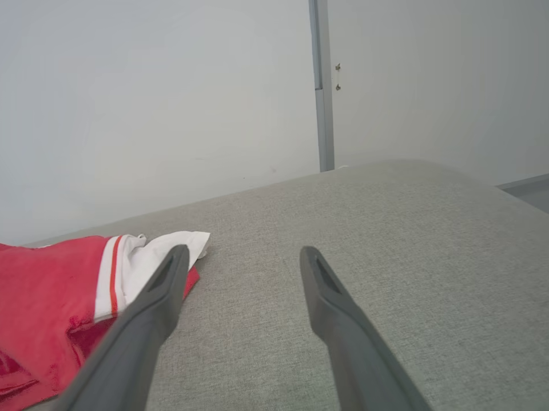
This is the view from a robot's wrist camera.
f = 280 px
the spot at (489, 388) further than 0.3 m from cam
No

What depth does the camera see the spot at (472, 33) at? No need to be exact.
0.61 m

I'd like the distance from the camera to the spot at (254, 326). No need to be exact.
0.21 m

How far is the spot at (254, 326) located from the spot at (318, 195)? No need to be exact.
0.20 m

Compute the depth of the spot at (126, 82) in camera coordinates. No need to be exact.
0.46 m

